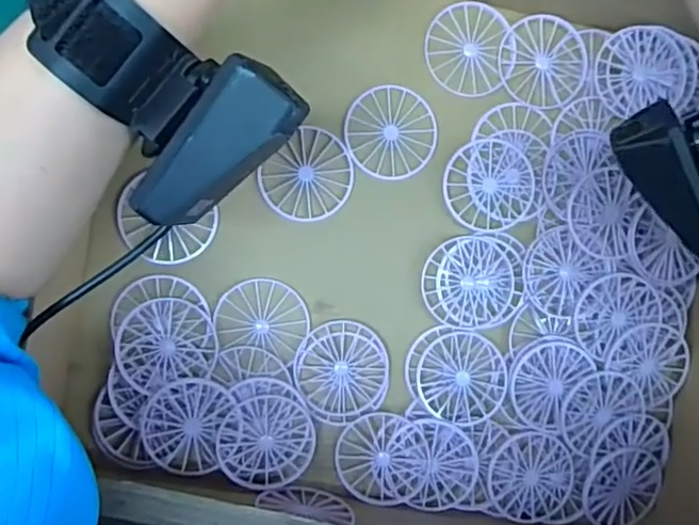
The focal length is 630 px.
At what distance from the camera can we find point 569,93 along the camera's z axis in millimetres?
357

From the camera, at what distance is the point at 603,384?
1.164ft

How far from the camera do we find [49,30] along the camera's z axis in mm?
201

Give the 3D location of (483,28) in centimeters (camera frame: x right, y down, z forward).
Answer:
(7.4, -13.0, 35.2)

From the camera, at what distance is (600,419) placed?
0.35 m

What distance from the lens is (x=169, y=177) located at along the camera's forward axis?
0.752 feet

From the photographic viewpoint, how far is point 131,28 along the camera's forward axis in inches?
7.99

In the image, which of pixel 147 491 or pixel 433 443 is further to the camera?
pixel 433 443

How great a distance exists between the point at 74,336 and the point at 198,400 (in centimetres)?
7.2

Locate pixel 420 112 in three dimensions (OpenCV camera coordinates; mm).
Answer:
(39, -82, 348)

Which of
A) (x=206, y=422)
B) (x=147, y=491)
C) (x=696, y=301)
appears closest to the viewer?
(x=147, y=491)

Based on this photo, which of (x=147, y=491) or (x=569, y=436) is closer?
(x=147, y=491)

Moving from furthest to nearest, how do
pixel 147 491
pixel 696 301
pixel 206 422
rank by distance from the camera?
pixel 696 301
pixel 206 422
pixel 147 491

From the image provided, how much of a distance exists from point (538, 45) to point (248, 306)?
21.6cm

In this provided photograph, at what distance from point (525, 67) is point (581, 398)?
187mm

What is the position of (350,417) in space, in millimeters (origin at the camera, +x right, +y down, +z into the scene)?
(0, 84, 345)

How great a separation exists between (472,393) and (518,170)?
0.412 ft

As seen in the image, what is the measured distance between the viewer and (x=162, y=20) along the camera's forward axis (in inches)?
8.21

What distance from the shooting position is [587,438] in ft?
1.17

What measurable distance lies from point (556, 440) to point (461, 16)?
24.1cm

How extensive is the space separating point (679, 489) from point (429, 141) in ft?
0.80

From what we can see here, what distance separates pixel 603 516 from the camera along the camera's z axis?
36.0cm

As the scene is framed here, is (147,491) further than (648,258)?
No
